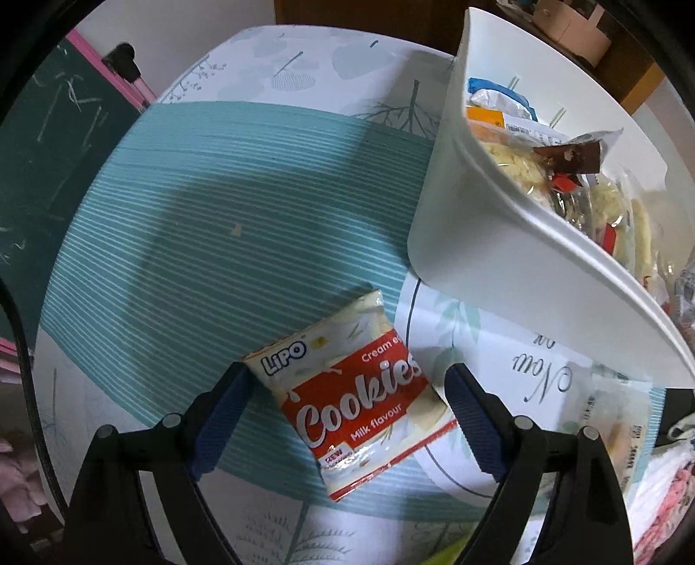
depth order the surface at 510,416 vs the surface at 439,383 - farther	The surface at 439,383
depth to the surface at 267,297	11.8 centimetres
range the surface at 427,453 to the surface at 285,256	11.6 centimetres
